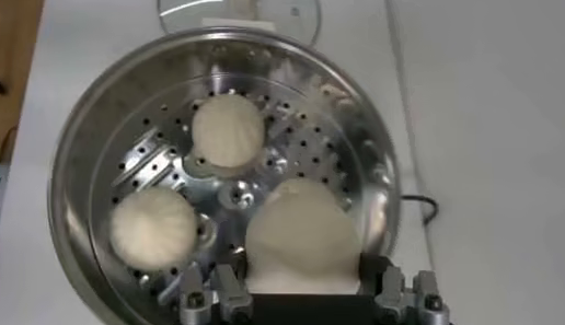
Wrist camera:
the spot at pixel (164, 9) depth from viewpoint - 615 mm
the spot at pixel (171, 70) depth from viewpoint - 376 mm
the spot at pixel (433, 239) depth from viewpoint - 543 mm
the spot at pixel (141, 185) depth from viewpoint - 368 mm
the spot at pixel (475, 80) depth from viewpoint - 662 mm
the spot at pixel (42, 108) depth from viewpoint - 530 mm
